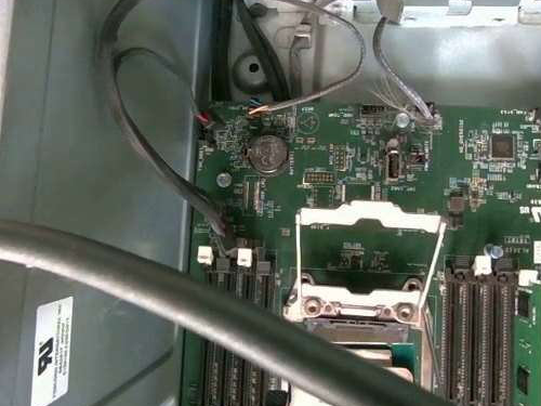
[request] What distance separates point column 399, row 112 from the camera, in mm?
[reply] 223 millimetres
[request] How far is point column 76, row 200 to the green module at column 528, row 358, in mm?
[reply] 198 millimetres
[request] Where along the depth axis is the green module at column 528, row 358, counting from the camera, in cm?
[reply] 18.7 centimetres
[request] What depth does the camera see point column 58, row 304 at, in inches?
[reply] 5.1 inches
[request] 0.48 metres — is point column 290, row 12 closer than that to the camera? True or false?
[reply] true
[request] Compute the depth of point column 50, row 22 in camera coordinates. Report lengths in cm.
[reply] 11.9 centimetres
